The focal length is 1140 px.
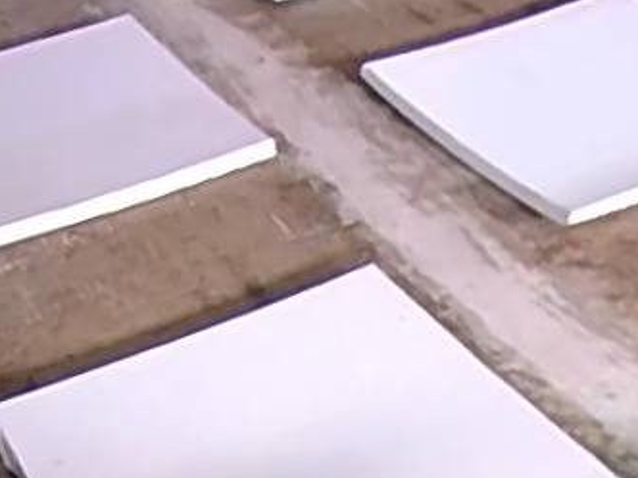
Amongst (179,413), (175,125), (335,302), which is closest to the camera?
(179,413)

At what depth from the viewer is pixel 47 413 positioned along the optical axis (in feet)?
1.989

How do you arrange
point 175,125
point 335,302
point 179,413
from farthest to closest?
point 175,125 > point 335,302 > point 179,413

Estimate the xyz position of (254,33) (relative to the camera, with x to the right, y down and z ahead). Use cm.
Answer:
(-5.6, -17.8, 99.6)

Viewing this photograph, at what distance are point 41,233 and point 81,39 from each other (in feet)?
0.771

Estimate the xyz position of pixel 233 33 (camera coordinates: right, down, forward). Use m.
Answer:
(-0.074, -0.177, 0.987)

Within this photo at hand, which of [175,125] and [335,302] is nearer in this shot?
[335,302]

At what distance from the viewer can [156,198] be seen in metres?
0.797

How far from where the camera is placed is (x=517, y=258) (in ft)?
2.535

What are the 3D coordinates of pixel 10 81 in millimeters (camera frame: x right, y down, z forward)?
(-240, -125, 872)

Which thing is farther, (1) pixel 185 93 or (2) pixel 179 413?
(1) pixel 185 93

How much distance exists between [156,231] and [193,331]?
114 millimetres

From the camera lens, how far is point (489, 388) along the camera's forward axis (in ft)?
2.166

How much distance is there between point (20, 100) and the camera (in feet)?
2.805

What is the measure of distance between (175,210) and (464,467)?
29.2cm

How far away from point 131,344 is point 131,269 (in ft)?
0.267

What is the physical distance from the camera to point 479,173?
0.833 m

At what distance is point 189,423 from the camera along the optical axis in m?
0.601

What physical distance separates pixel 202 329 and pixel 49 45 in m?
0.362

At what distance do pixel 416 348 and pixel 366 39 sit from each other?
0.403m

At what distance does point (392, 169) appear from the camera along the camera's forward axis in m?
0.843

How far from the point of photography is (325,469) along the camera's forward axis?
57.3 centimetres
